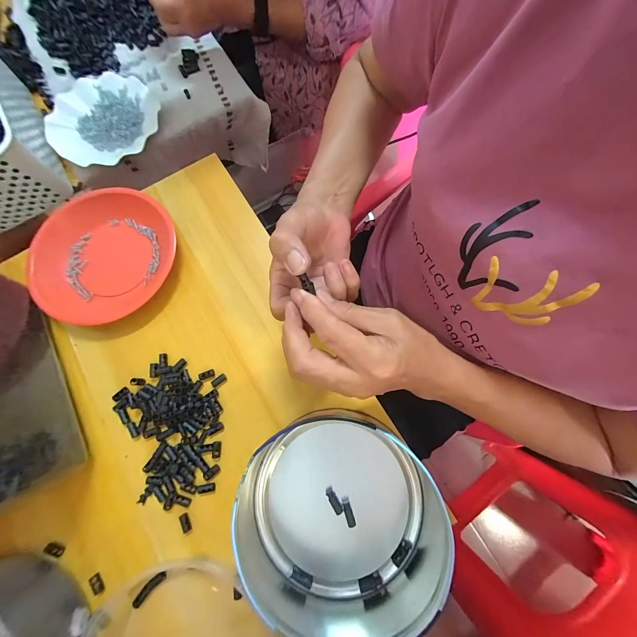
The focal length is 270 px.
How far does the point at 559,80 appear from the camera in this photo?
13.6 cm

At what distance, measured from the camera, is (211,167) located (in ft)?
1.376

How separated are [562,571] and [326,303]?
3.404ft

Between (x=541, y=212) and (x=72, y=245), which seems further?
(x=72, y=245)

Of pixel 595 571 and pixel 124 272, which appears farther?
pixel 595 571

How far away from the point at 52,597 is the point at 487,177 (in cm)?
55.5

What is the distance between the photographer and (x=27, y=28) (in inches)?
20.18

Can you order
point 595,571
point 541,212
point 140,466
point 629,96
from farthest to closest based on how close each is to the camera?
1. point 595,571
2. point 140,466
3. point 541,212
4. point 629,96

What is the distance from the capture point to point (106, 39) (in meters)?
0.517

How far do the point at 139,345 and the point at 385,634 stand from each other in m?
0.395

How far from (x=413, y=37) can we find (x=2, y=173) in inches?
21.07

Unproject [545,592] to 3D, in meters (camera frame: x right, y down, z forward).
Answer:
(0.563, 0.679, 0.670)

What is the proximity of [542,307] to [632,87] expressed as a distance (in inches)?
4.35

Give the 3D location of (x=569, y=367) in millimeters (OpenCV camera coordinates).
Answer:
(166, 33, 179)

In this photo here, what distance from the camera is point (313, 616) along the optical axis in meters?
0.263

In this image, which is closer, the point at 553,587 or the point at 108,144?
the point at 108,144

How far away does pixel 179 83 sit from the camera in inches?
19.50

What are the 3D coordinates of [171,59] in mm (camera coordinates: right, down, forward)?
(-278, -489, 510)

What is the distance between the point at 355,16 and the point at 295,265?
1.781ft

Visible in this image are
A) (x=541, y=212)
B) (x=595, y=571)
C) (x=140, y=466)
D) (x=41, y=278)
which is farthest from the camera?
(x=595, y=571)

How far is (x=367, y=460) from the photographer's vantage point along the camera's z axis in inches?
17.11

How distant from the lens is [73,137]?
0.468 meters

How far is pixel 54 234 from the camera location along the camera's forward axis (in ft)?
1.228
